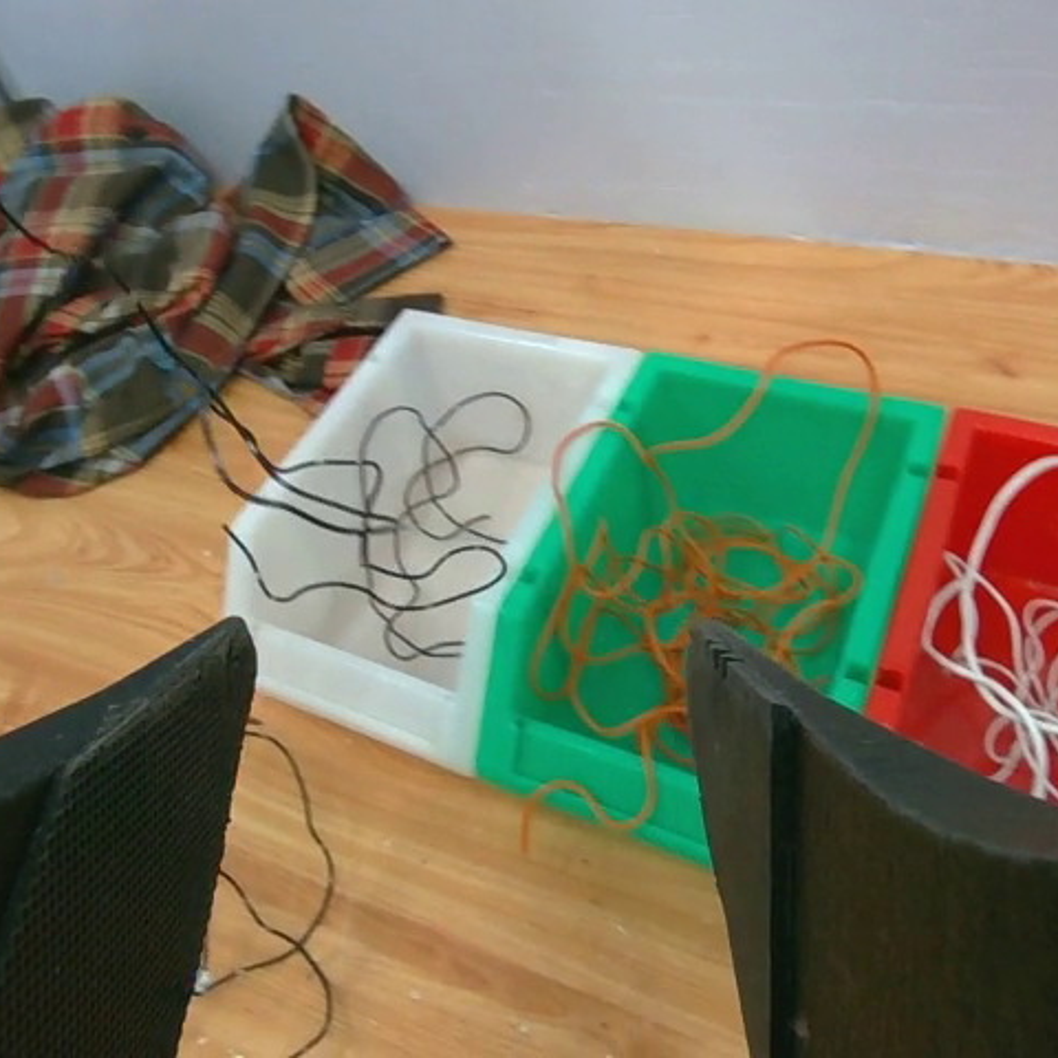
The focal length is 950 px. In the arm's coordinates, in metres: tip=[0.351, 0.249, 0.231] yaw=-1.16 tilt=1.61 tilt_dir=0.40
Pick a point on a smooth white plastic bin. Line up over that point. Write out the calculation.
Smooth white plastic bin: pixel (444, 358)
Going straight down, the gripper lands at: (602, 1030)
Gap right in the picture: about -0.050 m
Gap up in the picture: about 0.273 m
Picture right, in the arm's axes = (cos(yaw), sin(yaw)) = (cos(-1.16), sin(-1.16)) = (0.399, -0.917)
Picture up, in the arm's axes = (-sin(yaw), cos(yaw)) = (0.917, 0.399)
Move = gap right * picture right + gap up * picture up = -0.050 * (0.399, -0.917) + 0.273 * (0.917, 0.399) = (0.230, 0.155) m
Goal = tip + move = (0.351, 0.249) + (0.230, 0.155) = (0.581, 0.404) m
Length of the move = sqrt(0.230^2 + 0.155^2) = 0.277 m
Lined up already (within 0.02 m)? 0.277 >= 0.02, so no
